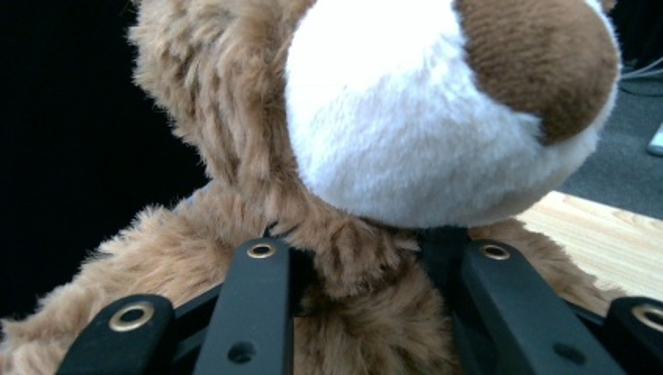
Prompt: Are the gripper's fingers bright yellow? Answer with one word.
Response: No

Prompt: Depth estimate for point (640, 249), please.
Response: Close to 0.315 m.

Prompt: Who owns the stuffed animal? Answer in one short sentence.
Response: I can't tell who owns it from the photo.

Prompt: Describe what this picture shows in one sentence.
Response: A close-up of a fluffy brown plush toy with a white muzzle and a brown nose, with the black fingers of a gripper at its neck.

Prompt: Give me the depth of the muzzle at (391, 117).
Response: About 0.064 m from the camera.

